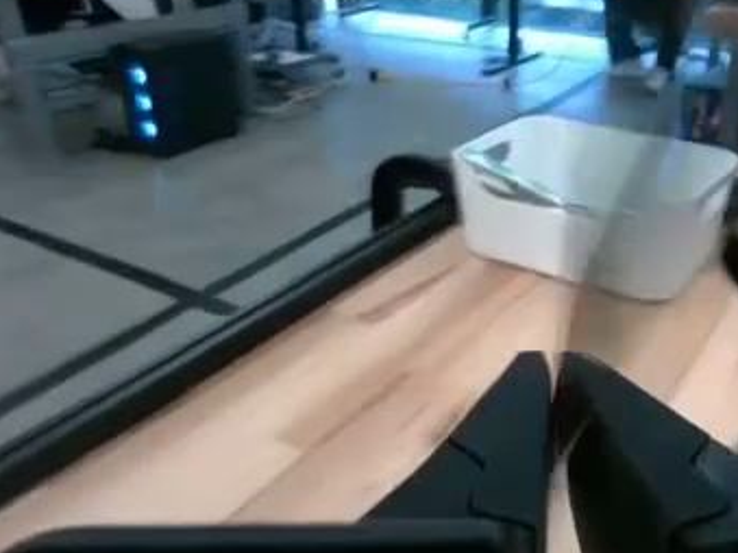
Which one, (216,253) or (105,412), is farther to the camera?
(216,253)

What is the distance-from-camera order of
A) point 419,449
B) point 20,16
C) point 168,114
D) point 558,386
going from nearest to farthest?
point 558,386 < point 419,449 < point 20,16 < point 168,114

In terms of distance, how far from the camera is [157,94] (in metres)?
3.28

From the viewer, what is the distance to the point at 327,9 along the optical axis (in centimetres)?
533.2

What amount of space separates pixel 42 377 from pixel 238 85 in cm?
201.0

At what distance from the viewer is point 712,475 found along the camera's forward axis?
2.46 inches

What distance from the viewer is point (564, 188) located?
0.60 meters

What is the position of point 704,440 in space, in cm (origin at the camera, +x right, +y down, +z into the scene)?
(3.6, 1.8, 7.0)

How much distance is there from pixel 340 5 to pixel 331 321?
5.24 metres

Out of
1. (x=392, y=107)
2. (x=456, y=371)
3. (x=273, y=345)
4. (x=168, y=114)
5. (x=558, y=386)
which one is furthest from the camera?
(x=392, y=107)

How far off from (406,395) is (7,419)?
1.66m

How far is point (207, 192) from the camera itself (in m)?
3.02

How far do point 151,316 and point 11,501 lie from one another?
6.098ft

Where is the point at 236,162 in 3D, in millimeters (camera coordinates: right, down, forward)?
(-583, -518, 3327)

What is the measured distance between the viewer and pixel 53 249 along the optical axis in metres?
2.64

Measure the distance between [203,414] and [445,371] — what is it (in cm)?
14.3

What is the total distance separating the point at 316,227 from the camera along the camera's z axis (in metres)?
2.65

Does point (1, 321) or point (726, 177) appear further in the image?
point (1, 321)

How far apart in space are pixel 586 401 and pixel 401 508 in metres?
0.03

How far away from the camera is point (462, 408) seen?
1.342 feet

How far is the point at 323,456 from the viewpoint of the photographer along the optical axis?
0.39 metres

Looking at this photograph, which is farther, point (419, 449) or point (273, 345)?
point (273, 345)

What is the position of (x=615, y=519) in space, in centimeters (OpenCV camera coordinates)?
(2.6, 2.6, 7.3)
